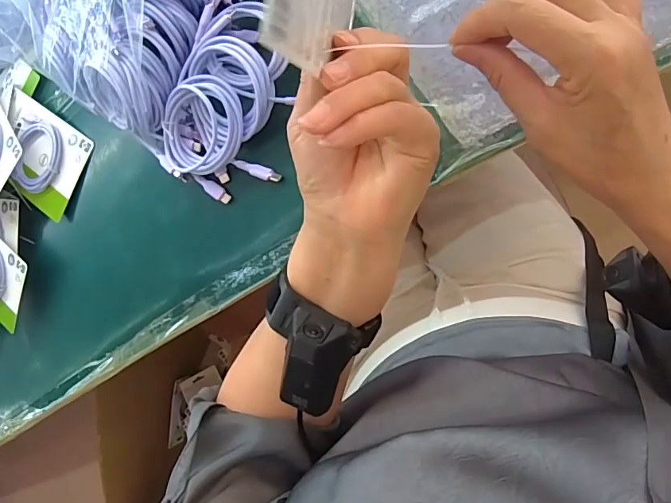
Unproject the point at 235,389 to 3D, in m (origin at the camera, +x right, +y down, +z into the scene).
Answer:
(-0.075, 0.101, 0.348)

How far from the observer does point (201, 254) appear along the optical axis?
43.3 centimetres

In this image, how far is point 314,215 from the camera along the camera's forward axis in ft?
0.891

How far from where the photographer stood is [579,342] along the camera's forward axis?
0.366 metres

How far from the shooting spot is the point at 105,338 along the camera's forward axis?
1.604 feet

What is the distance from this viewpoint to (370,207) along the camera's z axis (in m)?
0.251

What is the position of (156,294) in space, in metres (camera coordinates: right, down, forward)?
(-0.177, 0.041, 0.460)

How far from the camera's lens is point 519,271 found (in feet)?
1.466

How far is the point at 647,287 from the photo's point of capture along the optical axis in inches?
10.02

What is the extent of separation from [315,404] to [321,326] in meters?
0.057

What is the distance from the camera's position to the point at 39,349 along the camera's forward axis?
0.534 metres

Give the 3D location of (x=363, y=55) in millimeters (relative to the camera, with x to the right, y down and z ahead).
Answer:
(12, -94, 220)

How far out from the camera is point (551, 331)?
1.221 feet
